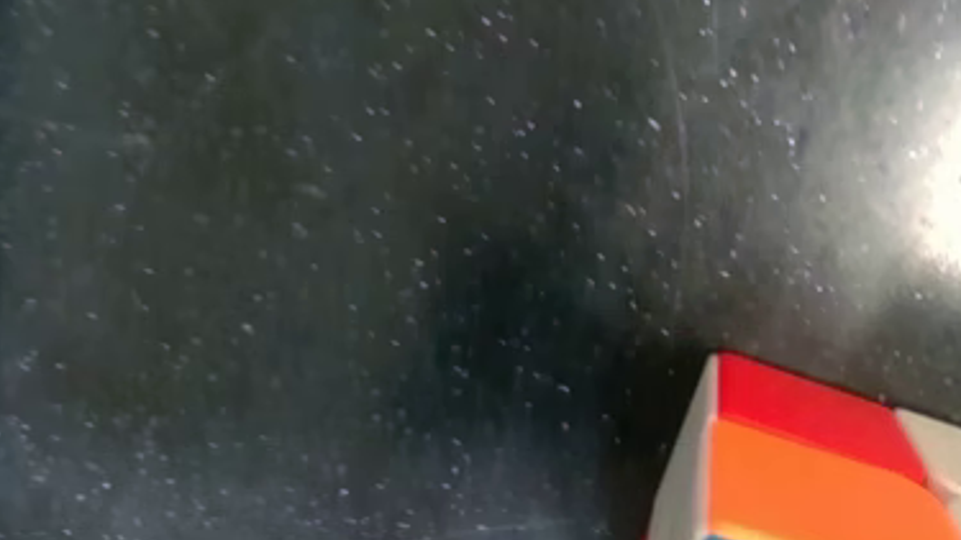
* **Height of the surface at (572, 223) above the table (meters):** 0.000
